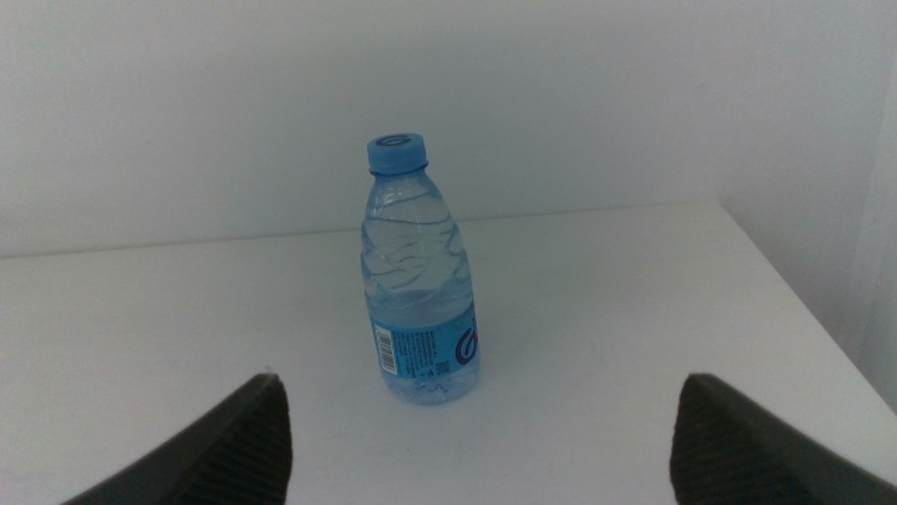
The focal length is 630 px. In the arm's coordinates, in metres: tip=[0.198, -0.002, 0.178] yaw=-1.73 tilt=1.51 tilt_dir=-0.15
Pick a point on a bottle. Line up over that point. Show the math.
Bottle: at (415, 271)
Spot straight below the gripper: below the picture
Gap right in the picture: about -0.033 m
Gap up in the picture: about 0.223 m
Picture right, in the arm's axes = (cos(yaw), sin(yaw)) = (cos(-1.73), sin(-1.73)) = (-0.159, -0.987)
Picture up, in the arm's axes = (-sin(yaw), cos(yaw)) = (0.987, -0.159)
Move = gap right * picture right + gap up * picture up = -0.033 * (-0.159, -0.987) + 0.223 * (0.987, -0.159) = (0.225, -0.003) m
Goal = tip + move = (0.198, -0.002) + (0.225, -0.003) = (0.423, -0.005) m
Distance to move = sqrt(0.225^2 + (-0.003)^2) = 0.225 m
Lined up to begin with (within 0.02 m)? 0.225 >= 0.02, so no
